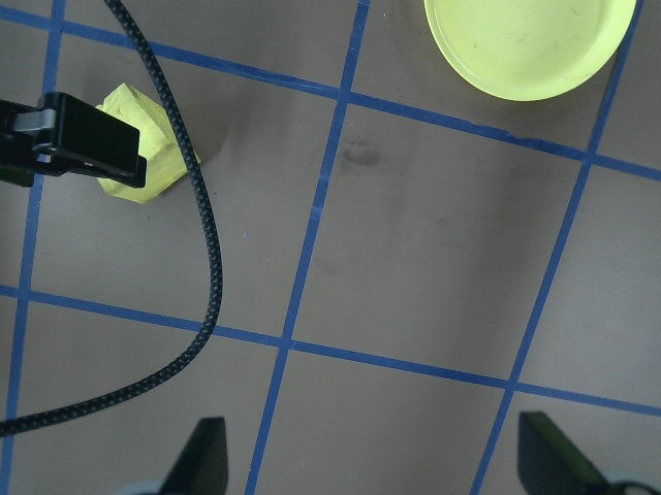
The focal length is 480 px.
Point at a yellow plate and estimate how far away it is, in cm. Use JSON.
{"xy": [524, 51], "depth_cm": 41.7}
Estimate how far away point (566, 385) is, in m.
0.501
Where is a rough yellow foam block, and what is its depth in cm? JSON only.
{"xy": [125, 103], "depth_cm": 36.4}
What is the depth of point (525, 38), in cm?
41.5
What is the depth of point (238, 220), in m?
0.436
